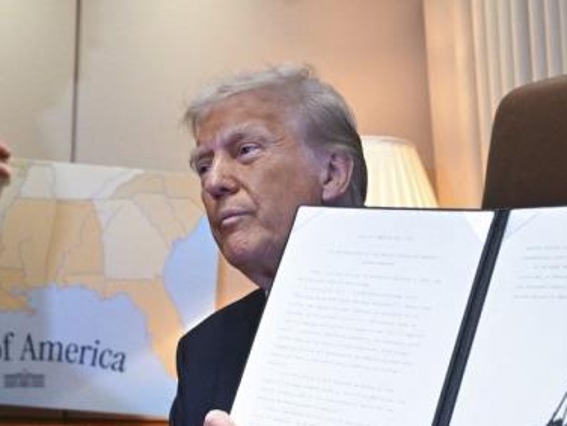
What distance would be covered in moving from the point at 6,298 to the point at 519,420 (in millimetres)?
1914

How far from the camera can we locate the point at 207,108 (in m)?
1.37

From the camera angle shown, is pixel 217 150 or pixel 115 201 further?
pixel 115 201

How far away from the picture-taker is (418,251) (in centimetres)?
78

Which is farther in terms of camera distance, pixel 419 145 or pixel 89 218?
pixel 419 145

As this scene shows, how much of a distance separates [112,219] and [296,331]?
1.70 metres

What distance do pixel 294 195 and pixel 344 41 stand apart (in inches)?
66.1

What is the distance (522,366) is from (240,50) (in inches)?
87.1

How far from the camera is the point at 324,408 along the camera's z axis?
0.75 metres

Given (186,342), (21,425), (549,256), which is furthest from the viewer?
(21,425)

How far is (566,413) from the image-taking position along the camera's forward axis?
645 millimetres

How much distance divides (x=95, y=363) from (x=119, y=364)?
0.20 feet

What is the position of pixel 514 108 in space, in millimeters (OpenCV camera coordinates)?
(286, -130, 1138)

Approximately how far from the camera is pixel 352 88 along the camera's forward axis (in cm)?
287

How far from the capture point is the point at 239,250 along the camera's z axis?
4.11ft

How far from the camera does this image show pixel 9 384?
2310 millimetres

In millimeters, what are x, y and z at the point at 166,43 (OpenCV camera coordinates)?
(-349, -507, 2720)

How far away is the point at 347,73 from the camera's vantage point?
9.42 feet

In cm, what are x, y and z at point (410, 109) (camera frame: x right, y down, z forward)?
(40, -33, 292)

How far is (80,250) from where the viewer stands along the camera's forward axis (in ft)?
7.94

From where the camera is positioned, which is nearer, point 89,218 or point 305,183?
point 305,183

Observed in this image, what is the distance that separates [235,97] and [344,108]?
16 centimetres

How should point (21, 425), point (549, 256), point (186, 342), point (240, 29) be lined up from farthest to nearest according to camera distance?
point (240, 29), point (21, 425), point (186, 342), point (549, 256)
